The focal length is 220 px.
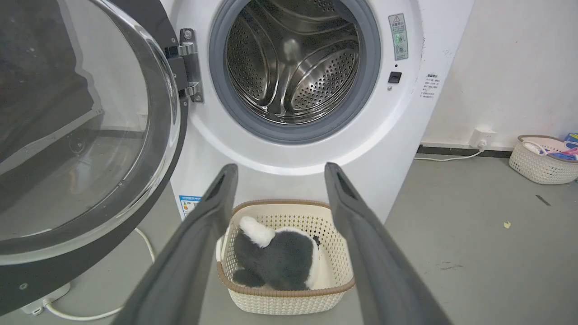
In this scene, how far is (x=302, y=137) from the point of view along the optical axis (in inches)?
20.36

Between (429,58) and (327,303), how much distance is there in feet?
1.72

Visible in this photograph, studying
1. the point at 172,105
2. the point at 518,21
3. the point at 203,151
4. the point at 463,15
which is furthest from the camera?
the point at 518,21

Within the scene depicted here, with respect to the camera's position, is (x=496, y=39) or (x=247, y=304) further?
(x=496, y=39)

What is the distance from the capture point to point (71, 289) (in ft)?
1.67

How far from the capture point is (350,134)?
50.9 centimetres

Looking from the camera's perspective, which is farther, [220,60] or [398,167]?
[398,167]

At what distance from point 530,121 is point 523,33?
1.489 ft

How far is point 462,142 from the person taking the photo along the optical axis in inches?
43.06

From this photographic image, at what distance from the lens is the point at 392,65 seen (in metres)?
0.43

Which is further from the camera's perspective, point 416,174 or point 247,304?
point 416,174

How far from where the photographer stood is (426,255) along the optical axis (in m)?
0.64

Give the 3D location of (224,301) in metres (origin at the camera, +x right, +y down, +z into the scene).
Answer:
(-0.144, 0.338, 0.510)

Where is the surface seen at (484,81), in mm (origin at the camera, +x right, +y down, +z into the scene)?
(875, -339, 927)

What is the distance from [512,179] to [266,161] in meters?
1.18

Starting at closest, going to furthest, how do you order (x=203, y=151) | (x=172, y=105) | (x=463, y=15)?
(x=172, y=105)
(x=463, y=15)
(x=203, y=151)

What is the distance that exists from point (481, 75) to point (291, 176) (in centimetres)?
100.0

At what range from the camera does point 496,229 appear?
727 mm

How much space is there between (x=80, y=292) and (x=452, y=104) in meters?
1.47

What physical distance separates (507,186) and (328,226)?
0.94 metres

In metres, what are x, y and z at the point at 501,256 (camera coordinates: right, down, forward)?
(0.666, 0.304, 0.641)

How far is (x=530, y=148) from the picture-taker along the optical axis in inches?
37.63

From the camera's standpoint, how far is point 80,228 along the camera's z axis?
0.25 metres
